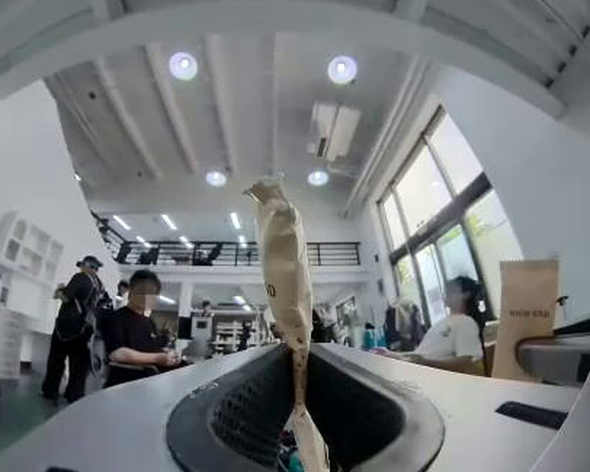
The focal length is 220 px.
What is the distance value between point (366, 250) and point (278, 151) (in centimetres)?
378.4

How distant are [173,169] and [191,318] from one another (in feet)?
16.825

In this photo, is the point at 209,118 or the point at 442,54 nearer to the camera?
the point at 442,54

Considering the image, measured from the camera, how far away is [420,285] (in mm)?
4140

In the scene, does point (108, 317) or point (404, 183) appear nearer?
point (108, 317)

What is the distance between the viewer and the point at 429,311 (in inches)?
152.17

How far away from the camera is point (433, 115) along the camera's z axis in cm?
350.6

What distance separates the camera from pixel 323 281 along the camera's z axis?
5.940 metres

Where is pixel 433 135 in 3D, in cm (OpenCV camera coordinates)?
(272.6, -197.6, 370.0)

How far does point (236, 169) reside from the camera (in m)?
6.504

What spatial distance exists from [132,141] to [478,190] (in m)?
7.898

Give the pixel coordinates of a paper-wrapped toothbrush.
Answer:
(285, 281)

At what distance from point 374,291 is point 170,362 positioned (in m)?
5.314

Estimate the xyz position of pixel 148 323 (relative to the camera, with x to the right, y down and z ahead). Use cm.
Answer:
(-102.5, 61.3, 131.7)

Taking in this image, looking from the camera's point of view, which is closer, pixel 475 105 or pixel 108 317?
pixel 108 317

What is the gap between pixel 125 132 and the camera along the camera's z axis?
488.9 centimetres

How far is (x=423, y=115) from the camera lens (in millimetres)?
3542

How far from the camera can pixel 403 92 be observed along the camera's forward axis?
337.0 centimetres
